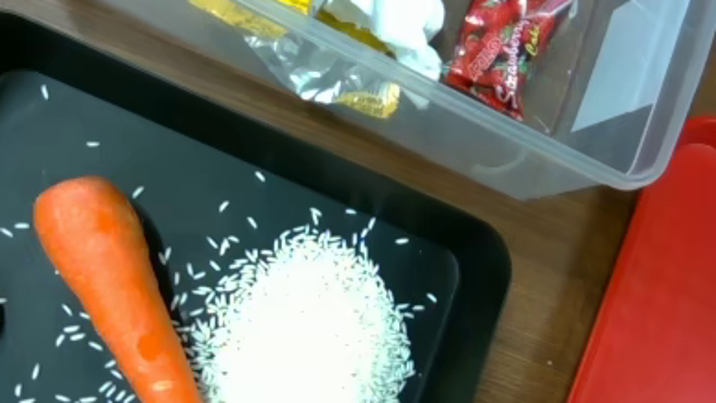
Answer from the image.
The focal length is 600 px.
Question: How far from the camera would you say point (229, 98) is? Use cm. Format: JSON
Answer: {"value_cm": 30.9}

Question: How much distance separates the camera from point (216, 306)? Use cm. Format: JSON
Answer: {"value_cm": 28.9}

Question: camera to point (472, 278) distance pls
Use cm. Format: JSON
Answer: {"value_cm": 31.0}

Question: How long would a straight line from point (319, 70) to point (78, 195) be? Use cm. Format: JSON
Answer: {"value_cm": 11.4}

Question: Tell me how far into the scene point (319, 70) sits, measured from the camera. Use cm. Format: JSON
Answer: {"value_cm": 26.9}

